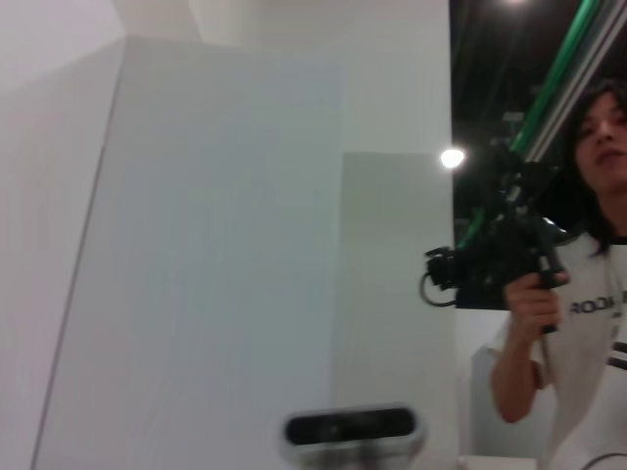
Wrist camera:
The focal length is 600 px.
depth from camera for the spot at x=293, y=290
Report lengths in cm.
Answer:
96.0
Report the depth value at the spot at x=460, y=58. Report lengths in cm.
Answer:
487.6
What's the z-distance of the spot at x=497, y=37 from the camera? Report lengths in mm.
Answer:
4672
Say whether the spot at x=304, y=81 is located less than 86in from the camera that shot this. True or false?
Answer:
true
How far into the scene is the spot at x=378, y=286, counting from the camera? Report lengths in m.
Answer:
2.015
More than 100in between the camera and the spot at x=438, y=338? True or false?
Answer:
false
